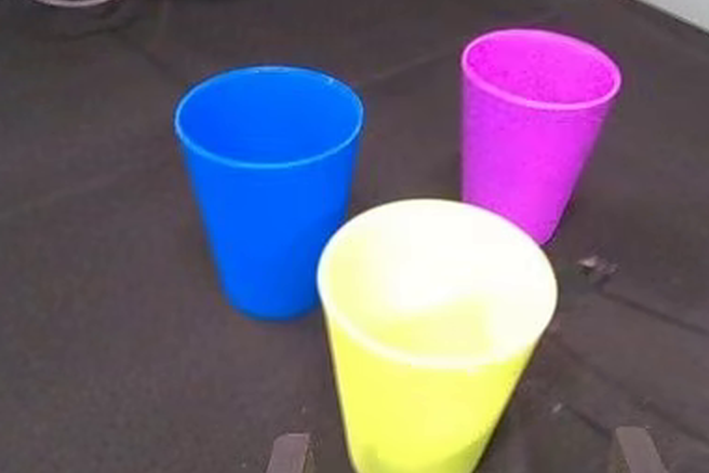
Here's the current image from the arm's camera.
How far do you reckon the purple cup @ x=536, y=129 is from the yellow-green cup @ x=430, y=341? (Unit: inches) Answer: Roughly 3.7 in in a straight line.
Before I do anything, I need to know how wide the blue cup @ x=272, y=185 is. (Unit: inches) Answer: 2.1 in or so.
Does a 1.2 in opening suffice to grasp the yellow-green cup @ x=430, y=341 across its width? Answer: No
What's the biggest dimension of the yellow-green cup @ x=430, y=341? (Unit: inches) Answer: I'd guess 3.5 in.
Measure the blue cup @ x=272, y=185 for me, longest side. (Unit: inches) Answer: Somewhere around 3.8 in.
